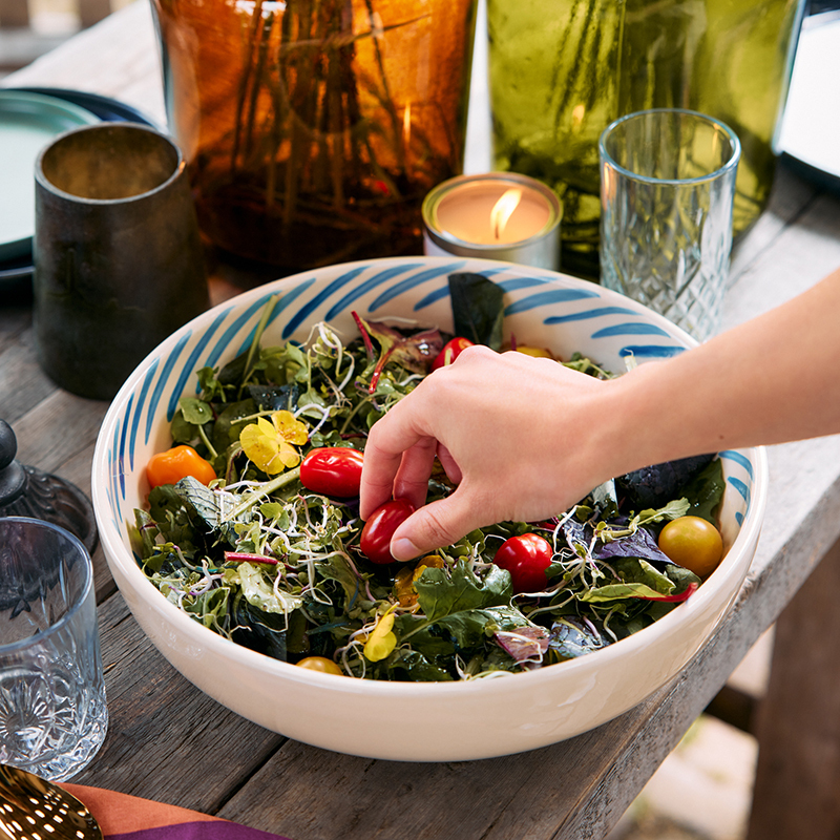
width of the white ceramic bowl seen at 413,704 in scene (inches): 10.9
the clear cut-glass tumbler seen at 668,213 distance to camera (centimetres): 80.7
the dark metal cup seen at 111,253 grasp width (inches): 3.7
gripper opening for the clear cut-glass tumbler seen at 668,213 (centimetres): 7.2
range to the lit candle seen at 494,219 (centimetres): 86.3
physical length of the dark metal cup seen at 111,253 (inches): 5.9
